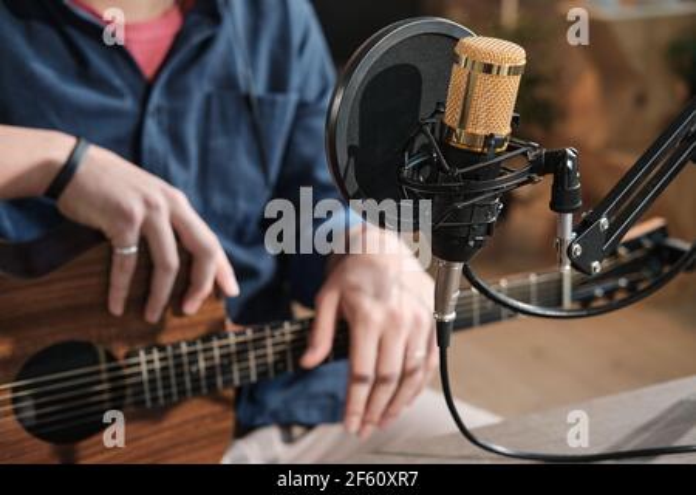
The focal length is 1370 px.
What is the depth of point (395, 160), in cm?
89.7
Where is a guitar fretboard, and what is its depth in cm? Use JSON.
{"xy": [283, 348], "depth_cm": 129.5}
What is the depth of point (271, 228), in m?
1.367
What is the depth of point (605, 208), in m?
0.896
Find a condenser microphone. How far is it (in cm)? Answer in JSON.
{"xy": [466, 152], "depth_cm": 85.7}
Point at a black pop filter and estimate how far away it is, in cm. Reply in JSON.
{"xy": [387, 104], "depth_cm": 88.9}
